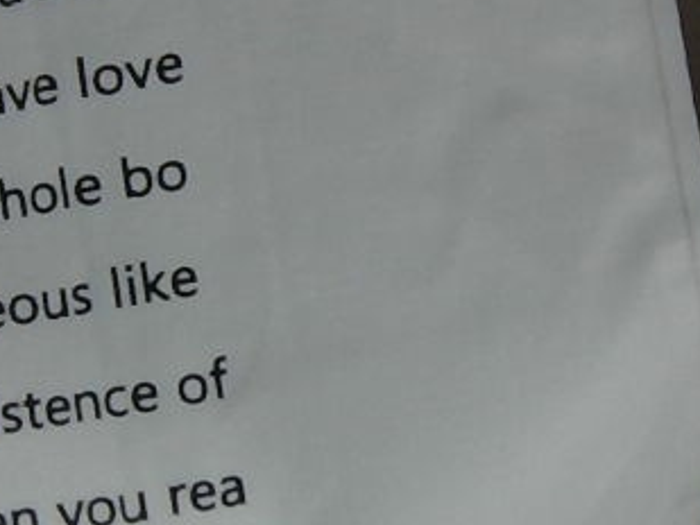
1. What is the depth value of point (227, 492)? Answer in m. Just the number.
0.216
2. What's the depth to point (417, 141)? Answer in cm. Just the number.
21.2
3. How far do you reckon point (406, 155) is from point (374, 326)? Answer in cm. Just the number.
3.6
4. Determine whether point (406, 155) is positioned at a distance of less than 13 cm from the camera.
No
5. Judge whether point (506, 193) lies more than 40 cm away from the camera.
No
